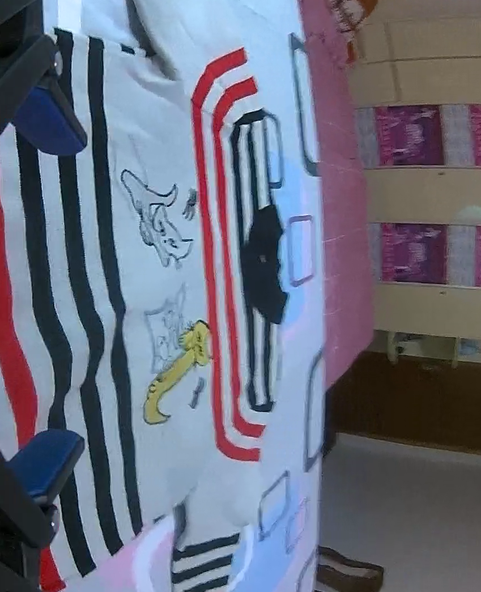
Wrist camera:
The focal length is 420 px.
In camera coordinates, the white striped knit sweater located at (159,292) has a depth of 359 millimeters.
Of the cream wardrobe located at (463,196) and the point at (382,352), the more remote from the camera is the point at (382,352).
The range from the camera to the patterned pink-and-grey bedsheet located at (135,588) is 351 millimeters.
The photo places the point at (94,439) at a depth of 295 millimeters.
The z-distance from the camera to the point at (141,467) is 343 millimeters.
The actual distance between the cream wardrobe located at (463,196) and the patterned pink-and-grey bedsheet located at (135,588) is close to 2664 millimeters.
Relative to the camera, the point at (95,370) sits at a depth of 292 millimeters.
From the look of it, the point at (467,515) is 2457 millimeters from the camera.
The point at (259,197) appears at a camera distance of 529 millimeters.
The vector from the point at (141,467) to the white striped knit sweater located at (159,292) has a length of 157 millimeters.
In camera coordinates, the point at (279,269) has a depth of 591 millimeters.
